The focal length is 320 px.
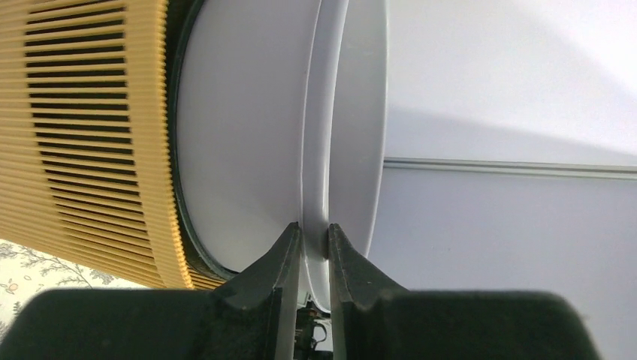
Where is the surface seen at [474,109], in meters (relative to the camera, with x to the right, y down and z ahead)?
(0.341, -0.163, 0.709)

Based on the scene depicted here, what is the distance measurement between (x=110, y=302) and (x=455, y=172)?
106.3 centimetres

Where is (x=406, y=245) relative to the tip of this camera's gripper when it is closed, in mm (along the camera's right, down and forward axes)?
(266, 173, 843)

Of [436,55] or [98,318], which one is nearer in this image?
[98,318]

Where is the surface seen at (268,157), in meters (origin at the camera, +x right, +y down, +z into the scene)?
(-0.020, -0.010, 0.128)

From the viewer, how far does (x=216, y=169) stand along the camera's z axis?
13.1cm

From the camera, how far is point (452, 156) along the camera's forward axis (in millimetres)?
963

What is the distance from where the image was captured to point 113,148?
0.412 feet

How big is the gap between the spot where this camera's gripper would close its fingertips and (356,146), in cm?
14.4

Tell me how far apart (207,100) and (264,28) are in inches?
1.40

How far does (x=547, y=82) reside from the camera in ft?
1.914

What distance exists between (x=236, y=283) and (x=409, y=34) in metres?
0.556

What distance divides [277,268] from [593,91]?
29.17 inches

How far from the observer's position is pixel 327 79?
0.374 ft

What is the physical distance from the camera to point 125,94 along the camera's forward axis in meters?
0.119

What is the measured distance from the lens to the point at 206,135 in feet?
0.423

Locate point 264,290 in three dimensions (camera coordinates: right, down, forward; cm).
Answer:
(-1.2, 2.4, 7.1)

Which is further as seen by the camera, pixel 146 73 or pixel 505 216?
pixel 505 216

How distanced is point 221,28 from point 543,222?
39.33 inches

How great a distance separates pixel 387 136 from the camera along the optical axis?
0.921 m

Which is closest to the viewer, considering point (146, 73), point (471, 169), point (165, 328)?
point (165, 328)

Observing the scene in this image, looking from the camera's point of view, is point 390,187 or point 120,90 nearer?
point 120,90

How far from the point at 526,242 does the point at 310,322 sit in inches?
24.54

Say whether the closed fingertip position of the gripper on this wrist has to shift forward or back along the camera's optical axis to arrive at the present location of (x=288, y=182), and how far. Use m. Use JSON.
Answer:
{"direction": "back", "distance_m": 0.020}

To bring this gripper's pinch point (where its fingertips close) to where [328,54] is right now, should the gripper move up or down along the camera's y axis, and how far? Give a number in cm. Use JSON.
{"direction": "up", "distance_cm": 6.4}

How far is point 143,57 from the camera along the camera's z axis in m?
0.114

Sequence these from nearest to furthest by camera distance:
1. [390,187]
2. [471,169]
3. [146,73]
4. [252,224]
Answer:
[146,73] < [252,224] < [471,169] < [390,187]
